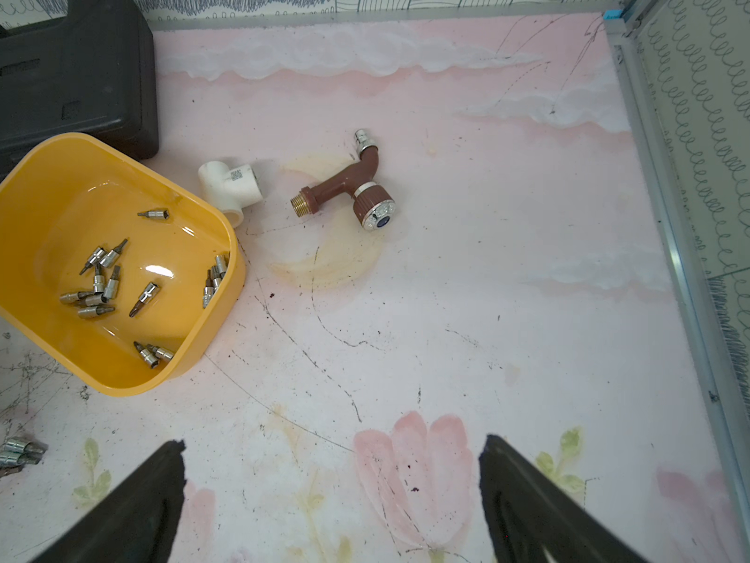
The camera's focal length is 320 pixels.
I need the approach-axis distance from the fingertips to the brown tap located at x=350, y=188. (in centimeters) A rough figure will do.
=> ~27 cm
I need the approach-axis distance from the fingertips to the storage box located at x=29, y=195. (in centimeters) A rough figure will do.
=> ~25 cm
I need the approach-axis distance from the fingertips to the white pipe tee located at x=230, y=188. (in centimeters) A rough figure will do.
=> ~26 cm
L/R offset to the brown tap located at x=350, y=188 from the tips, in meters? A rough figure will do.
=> 0.02 m to the right
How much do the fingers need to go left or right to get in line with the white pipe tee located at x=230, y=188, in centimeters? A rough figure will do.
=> 10 cm to the left
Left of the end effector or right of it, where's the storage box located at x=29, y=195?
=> Left
